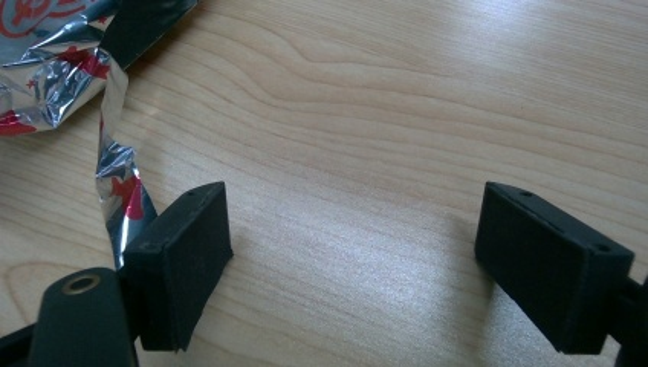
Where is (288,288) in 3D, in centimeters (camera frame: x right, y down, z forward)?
(-1.0, 3.1, 9.8)

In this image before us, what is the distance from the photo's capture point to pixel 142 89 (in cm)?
13.7

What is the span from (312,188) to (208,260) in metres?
0.05

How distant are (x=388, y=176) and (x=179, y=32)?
0.390 feet

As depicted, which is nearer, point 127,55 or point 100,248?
point 100,248

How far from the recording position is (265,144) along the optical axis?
0.12 m

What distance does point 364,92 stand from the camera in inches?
5.31

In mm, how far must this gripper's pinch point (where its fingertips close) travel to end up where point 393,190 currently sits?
16

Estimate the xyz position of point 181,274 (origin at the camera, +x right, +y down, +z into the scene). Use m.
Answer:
(-0.026, 0.017, 0.060)

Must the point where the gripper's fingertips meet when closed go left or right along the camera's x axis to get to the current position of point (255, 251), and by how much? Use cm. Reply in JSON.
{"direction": "left", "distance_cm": 3.0}

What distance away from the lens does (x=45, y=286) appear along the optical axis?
0.323 ft

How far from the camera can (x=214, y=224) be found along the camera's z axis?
7.7 centimetres

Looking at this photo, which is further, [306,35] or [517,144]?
[306,35]

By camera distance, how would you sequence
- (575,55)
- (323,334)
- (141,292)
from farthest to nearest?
1. (575,55)
2. (323,334)
3. (141,292)

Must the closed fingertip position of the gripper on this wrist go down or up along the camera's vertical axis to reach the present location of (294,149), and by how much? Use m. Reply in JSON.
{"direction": "up", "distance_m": 0.019}

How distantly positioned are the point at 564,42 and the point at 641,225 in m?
0.09

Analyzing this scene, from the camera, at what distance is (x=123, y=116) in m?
0.13

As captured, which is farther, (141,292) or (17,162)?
(17,162)

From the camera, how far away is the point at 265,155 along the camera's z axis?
12.1 cm

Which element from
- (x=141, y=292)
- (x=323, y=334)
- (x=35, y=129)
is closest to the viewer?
(x=141, y=292)

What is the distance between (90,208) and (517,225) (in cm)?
12.7

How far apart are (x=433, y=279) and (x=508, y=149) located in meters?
0.06

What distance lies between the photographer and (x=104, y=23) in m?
0.12

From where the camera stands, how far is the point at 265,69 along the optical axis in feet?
0.47

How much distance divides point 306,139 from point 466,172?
0.192 feet

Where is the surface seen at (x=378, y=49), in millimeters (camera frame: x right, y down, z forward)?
(24, -59, 147)

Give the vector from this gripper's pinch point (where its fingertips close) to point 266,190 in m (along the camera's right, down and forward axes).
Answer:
(-0.028, -0.004, 0.002)
